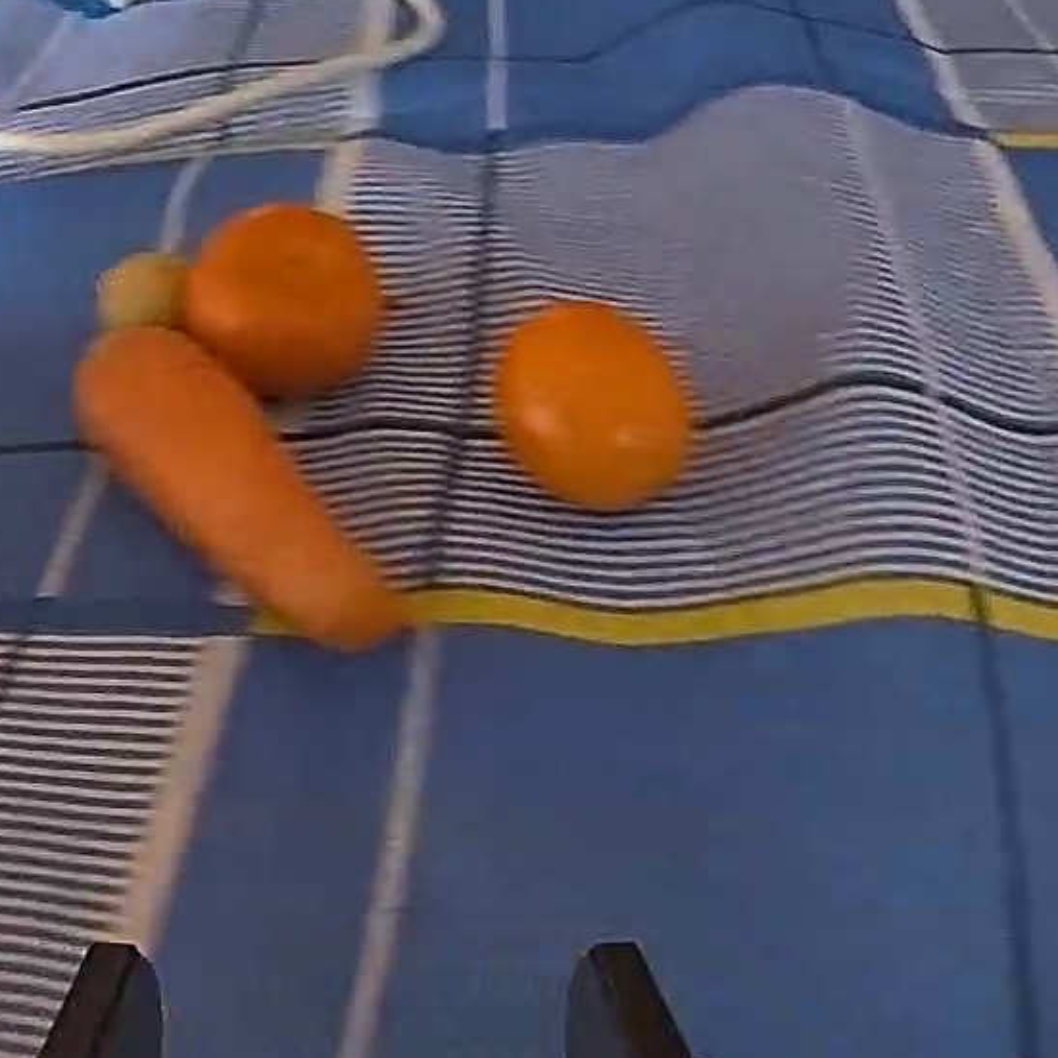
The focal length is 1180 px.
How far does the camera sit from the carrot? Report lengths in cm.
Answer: 21.6 cm or so.
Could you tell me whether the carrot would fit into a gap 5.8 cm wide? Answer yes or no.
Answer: yes
